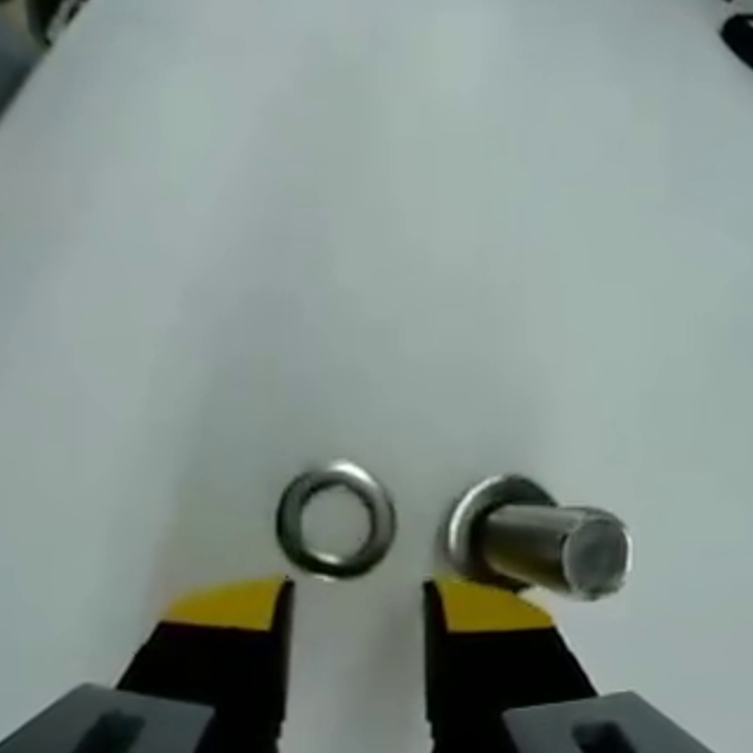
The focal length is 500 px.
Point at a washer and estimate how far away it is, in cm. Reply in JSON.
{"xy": [341, 475], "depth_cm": 14.6}
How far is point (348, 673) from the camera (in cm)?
13.0
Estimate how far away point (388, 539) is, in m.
0.14
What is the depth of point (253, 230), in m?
0.17
